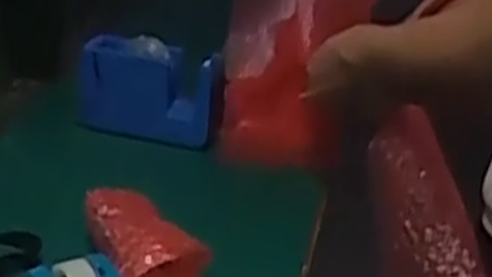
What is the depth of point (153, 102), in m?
0.836
